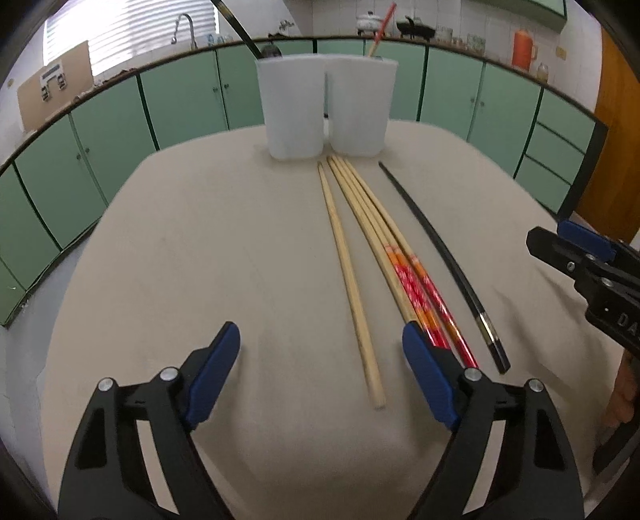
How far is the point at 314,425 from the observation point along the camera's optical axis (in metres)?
0.097

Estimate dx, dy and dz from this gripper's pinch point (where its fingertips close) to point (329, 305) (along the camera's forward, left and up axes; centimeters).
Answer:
(1.1, -0.5, 1.0)

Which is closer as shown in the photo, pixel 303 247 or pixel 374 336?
pixel 374 336

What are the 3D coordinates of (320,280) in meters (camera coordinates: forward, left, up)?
(0.153, 0.001, -0.011)

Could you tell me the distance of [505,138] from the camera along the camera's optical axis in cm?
101.9

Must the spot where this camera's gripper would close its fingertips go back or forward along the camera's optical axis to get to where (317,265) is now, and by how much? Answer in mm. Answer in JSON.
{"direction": "forward", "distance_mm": 31}

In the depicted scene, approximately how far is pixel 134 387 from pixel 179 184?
0.252 m

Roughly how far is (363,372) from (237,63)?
176.0 cm

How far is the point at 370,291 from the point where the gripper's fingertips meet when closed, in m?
0.038

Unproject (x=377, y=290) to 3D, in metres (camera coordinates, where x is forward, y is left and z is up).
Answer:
(0.147, -0.034, -0.017)

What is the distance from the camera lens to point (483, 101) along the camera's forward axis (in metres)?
0.974

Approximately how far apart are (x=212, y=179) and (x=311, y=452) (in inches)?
10.47

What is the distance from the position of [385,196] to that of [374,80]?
5.19 inches

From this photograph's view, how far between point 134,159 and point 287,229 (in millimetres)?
1485

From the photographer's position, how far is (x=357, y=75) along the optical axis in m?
0.197

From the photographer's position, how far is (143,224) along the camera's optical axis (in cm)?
20.0

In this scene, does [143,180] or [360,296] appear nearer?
[360,296]

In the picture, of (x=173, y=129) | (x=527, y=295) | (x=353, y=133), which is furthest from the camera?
(x=173, y=129)

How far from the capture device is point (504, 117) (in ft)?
3.087

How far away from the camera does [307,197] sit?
0.213 m

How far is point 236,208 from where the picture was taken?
0.206 m

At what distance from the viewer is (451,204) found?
0.208 metres

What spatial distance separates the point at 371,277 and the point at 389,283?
0.040 ft

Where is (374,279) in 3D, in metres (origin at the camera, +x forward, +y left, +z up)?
(0.153, -0.033, -0.011)

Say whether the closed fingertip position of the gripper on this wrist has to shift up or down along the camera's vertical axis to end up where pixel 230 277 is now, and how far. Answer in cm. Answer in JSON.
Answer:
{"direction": "up", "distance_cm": 2.5}

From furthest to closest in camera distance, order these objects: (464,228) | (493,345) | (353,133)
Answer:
1. (353,133)
2. (464,228)
3. (493,345)

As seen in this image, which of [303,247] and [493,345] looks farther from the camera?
[303,247]
